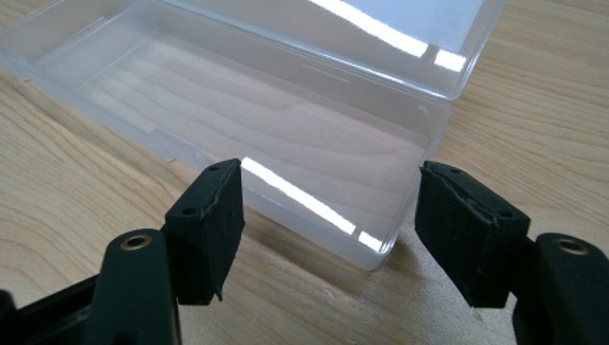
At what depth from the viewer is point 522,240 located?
0.07 metres

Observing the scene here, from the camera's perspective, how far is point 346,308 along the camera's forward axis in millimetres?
102

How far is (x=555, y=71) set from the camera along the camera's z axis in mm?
160

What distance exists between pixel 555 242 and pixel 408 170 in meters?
0.07

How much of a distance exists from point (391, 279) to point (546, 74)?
0.14 metres

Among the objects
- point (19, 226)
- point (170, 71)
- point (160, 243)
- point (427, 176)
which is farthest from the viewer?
point (170, 71)

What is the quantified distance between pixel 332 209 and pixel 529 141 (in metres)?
0.09

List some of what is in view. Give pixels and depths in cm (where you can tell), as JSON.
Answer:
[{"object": "wooden table", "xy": [65, 216], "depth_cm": 12.2}, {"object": "clear plastic box", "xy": [237, 135]}]

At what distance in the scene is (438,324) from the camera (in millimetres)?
99

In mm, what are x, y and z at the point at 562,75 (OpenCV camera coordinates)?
(132, -49, 158)

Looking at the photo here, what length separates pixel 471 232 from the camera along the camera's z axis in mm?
70

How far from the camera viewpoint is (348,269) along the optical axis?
0.357 feet

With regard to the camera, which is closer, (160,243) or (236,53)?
(160,243)

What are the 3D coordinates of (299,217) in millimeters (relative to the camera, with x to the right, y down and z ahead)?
(-2, 17, 120)

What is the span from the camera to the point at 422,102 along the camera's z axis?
14.4cm

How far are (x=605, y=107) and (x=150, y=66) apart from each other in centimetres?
22.7

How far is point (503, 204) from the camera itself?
6.9 centimetres

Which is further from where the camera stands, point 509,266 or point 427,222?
point 427,222
